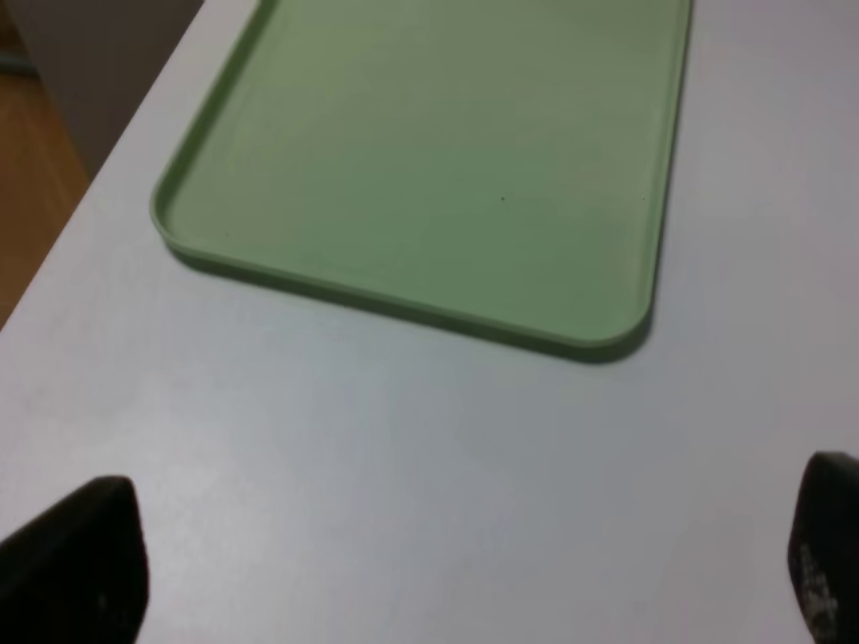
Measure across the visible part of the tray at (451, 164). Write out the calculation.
Actual span ≈ 27.3 cm
Edges: (197, 120), (666, 182)
Span in pixels = sqrt((666 - 197)^2 + (182 - 120)^2) = 473 px
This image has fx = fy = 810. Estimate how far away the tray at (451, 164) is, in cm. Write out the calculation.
Distance = focal length * actual span / span in pixels = 810 * 27.3 / 473 = 46.8 cm
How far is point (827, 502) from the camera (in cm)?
10.3
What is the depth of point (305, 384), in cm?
39.6
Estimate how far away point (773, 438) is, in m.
0.392
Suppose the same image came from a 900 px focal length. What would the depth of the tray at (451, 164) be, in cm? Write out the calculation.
Distance = focal length * actual span / span in pixels = 900 * 27.3 / 473 = 51.9 cm
